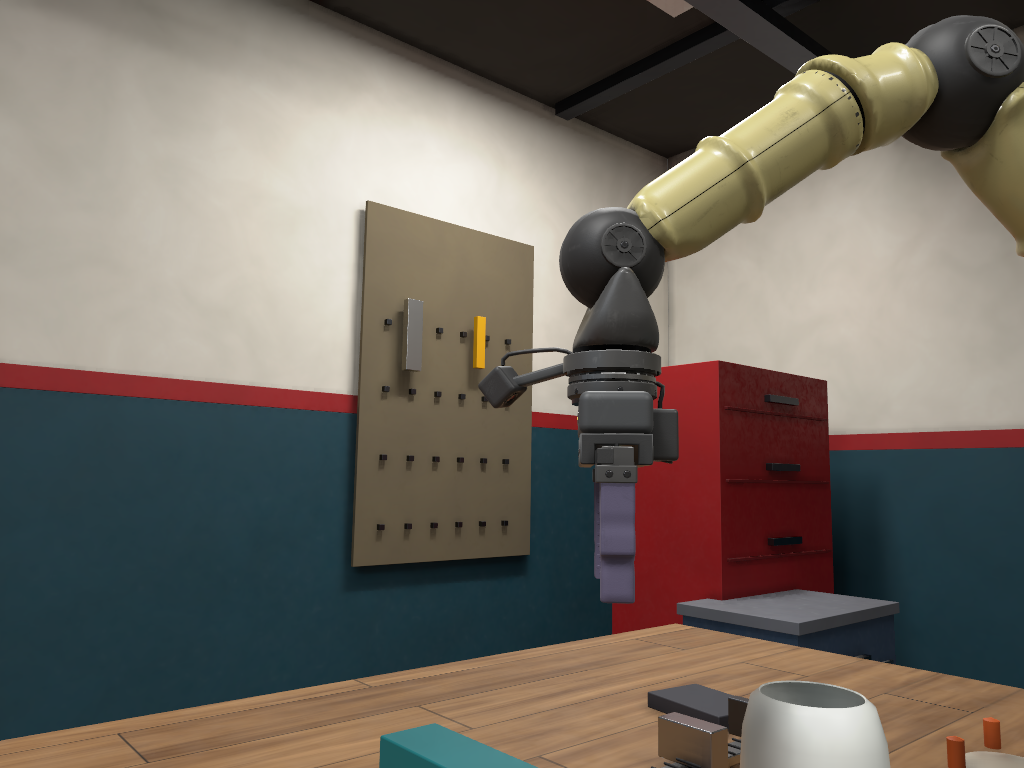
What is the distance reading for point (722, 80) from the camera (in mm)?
4033

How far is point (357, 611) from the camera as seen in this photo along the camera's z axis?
3320 mm

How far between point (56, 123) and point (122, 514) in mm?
1393

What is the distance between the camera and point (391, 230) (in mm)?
3524

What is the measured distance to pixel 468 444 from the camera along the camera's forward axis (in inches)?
146.13

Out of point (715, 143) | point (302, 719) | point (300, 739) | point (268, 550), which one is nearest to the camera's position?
point (715, 143)

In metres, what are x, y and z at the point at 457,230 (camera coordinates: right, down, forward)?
(-0.265, -0.746, 3.773)

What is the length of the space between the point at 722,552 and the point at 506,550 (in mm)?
1219

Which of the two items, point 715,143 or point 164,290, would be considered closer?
point 715,143

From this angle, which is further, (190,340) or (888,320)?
(888,320)

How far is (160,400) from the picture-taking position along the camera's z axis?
2.867 m

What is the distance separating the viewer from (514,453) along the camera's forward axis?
3896 millimetres

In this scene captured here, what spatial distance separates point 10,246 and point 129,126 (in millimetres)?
625

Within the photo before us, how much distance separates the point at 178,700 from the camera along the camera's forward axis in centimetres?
282.4

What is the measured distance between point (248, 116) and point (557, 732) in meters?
2.899

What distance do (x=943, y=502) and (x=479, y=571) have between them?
217.6 cm

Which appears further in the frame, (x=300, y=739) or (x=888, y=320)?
(x=888, y=320)

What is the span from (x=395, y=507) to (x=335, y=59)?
6.615 ft

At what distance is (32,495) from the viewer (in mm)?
2580

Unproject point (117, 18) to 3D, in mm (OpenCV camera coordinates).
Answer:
(-1465, -1357, 2883)

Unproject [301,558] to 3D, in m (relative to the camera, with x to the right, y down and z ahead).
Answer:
(-0.861, 0.714, 3.175)

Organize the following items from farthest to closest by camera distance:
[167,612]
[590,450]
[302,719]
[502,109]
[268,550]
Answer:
[502,109]
[268,550]
[167,612]
[302,719]
[590,450]

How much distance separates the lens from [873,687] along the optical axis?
1.277 meters
